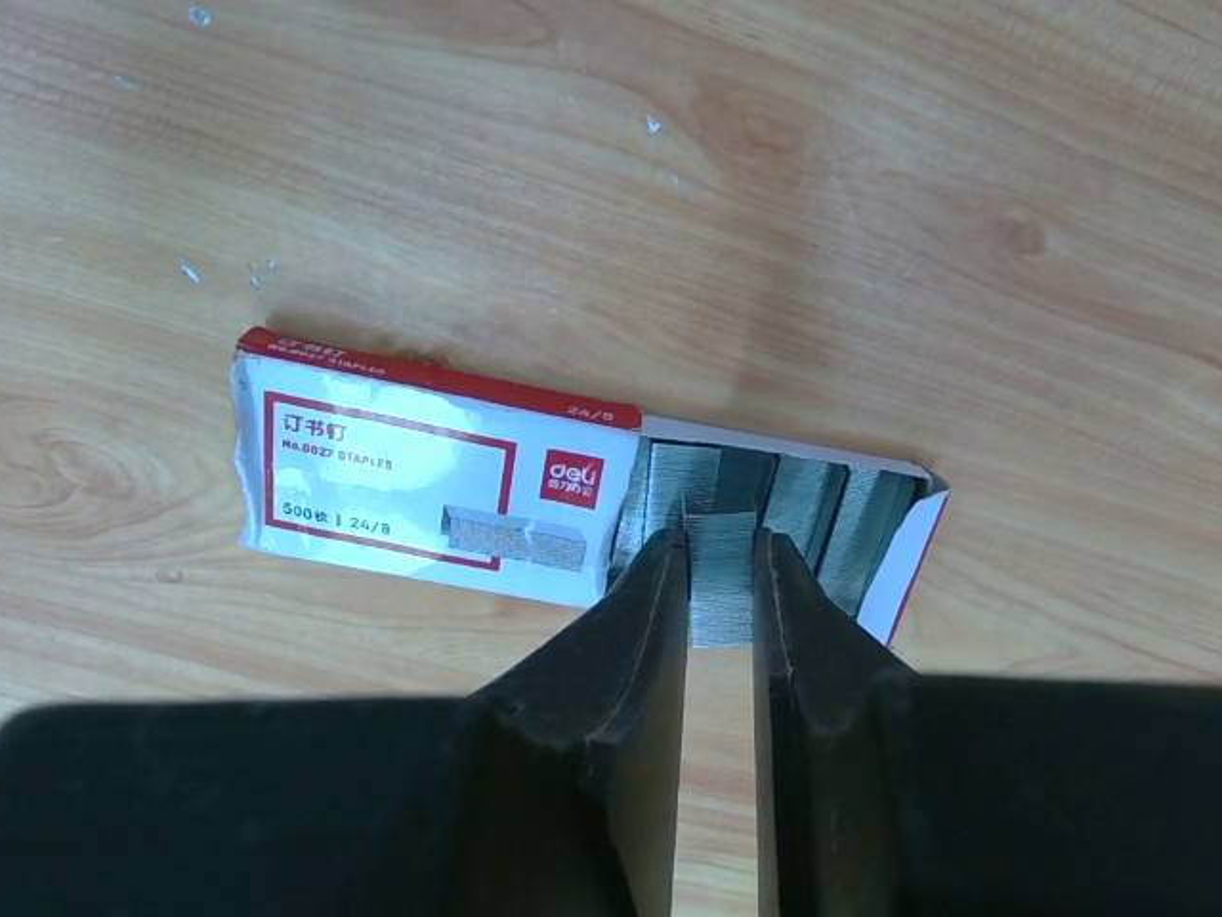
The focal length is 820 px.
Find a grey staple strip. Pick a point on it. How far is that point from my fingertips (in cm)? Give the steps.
Where the fingertips would meet: at (682, 553), depth ≈ 14.9 cm
Grey staple strip: at (541, 543), depth ≈ 14.9 cm
Forward = object depth - fingertip depth = 14.9 - 14.9 = 0.0 cm
Right of the fingertips ≈ -2.6 cm
Down from the fingertips ≈ -0.2 cm
Total distance = √(forward² + right² + down²) = √(0.0² + (-2.6)² + (-0.2)²) = 2.6 cm
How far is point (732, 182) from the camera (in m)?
0.133
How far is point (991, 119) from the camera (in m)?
0.130
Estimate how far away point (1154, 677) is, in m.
0.181
